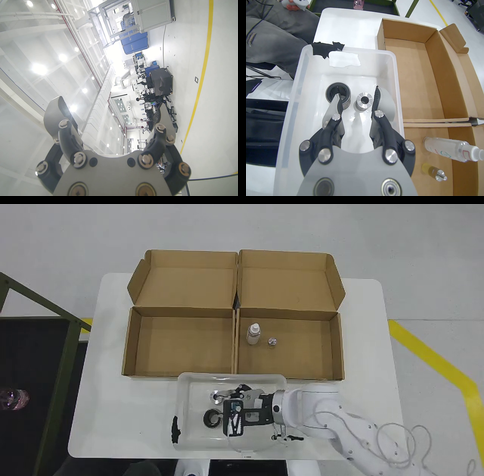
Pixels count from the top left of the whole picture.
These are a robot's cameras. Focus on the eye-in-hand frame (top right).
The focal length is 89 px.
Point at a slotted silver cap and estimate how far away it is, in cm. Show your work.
Pixel: (433, 173)
Endpoints: (421, 166), (447, 179)
Size in pixels = sqrt((447 - 421)**2 + (179 - 166)**2) = 29 px
Physical size ~ 5.9 cm
Distance = focal length * physical size / size in pixels = 89 * 5.9 / 29 = 18.1 cm
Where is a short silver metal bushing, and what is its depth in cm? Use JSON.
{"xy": [363, 100], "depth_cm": 21.7}
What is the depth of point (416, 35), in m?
0.33
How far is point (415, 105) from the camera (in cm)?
26.9
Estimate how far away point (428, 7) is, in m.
1.72
